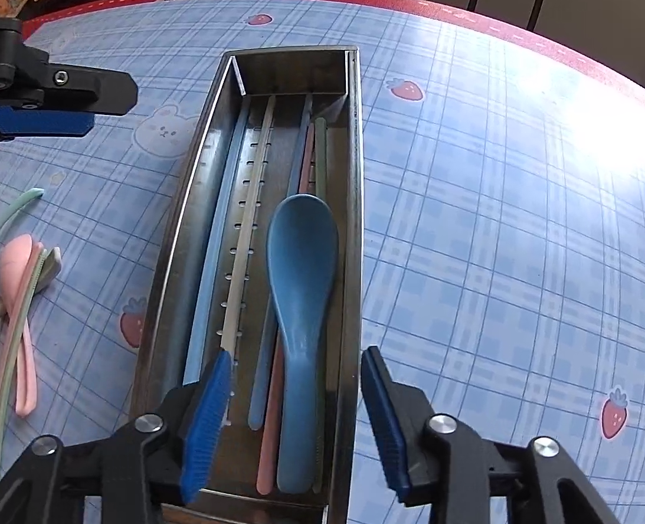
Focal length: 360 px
Q: closer to camera: the point at (301, 6) or the point at (545, 128)?
[a] the point at (545, 128) [b] the point at (301, 6)
A: [a]
Q: What depth would a depth sensor at the camera report for the point at (249, 4)?
[a] 20.8 centimeters [b] 33.6 centimeters [c] 54.2 centimeters [d] 12.9 centimeters
A: [b]
Q: Give me the depth of the point at (511, 415).
[a] 10.9 centimeters [b] 16.5 centimeters
A: [b]
Q: What is the distance between the point at (130, 441) and the point at (545, 128), measured point to point?
[a] 22.2 centimeters [b] 32.5 centimeters
A: [b]
Q: how far away is the point at (102, 193) from the camera in this shot
[a] 38.1 centimeters [b] 99.8 centimeters [c] 61.6 centimeters [d] 23.5 centimeters
A: [d]
Q: Which is nearer to us in this shot, the point at (130, 441) or the point at (375, 419)?
[a] the point at (130, 441) [b] the point at (375, 419)
A: [a]
